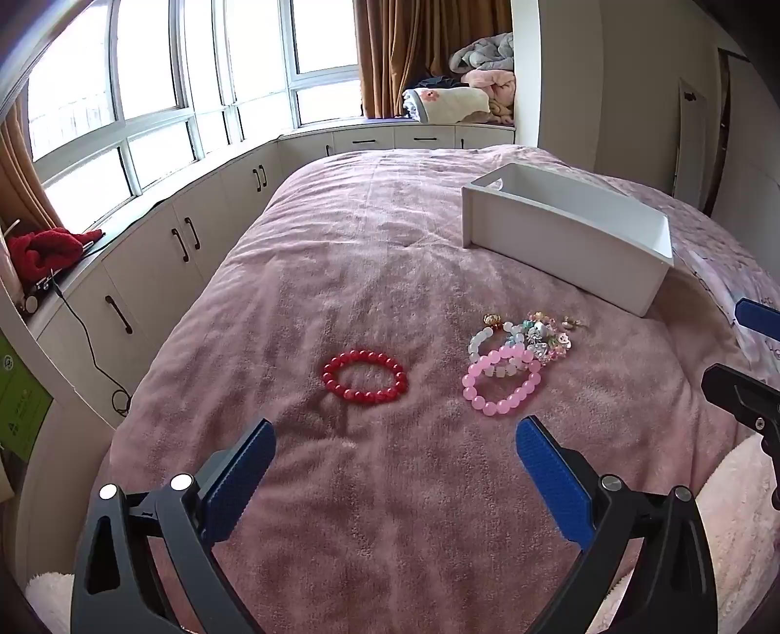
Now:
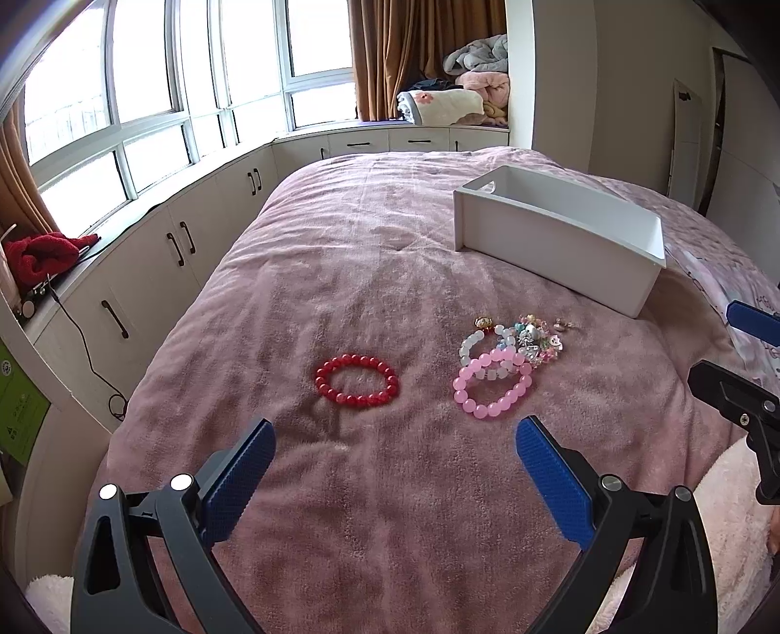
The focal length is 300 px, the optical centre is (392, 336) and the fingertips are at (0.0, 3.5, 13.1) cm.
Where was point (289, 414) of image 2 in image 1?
[296, 410]
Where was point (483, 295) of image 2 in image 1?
[492, 291]
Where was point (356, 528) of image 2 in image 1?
[363, 526]
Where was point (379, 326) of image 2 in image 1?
[387, 322]
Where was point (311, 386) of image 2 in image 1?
[318, 382]
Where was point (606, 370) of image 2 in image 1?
[614, 368]
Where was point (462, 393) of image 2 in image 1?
[471, 390]
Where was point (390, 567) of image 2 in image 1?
[398, 565]
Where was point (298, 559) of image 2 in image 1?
[304, 557]
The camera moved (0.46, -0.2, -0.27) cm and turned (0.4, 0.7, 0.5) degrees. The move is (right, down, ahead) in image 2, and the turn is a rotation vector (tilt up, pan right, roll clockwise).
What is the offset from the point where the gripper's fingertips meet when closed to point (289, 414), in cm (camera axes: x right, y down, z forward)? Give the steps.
Same point in image 1: (296, 410)
Lens distortion: small
Corrected for the turn = (296, 410) rotated by (-0.4, -0.7, -0.5) degrees = (292, 413)
Disparity in x = 292 - 289 = 3 px, too small to triangulate
Depth by eye ~ 24.8 cm
Right of the camera ~ -9.1 cm
Down from the camera ~ 6.9 cm
Offset = (right, down, depth) - fingertips = (-9.1, 6.9, 24.8) - (0.0, 3.5, 13.1) = (-9.1, 3.4, 11.7) cm
Would the fingertips close on that exact spot? no
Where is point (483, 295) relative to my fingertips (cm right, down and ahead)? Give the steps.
Same point in image 1: (492, 291)
Lens distortion: small
Corrected for the turn = (492, 291) rotated by (-0.4, -0.7, -0.5) degrees = (487, 292)
Disparity in x = 487 - 483 = 4 px, too small to triangulate
Depth by eye ~ 34.7 cm
Right of the camera ~ 10.9 cm
Down from the camera ~ -5.0 cm
Offset = (right, down, depth) - fingertips = (10.9, -5.0, 34.7) - (0.0, 3.5, 13.1) = (10.9, -8.5, 21.6) cm
Would the fingertips close on that exact spot? no
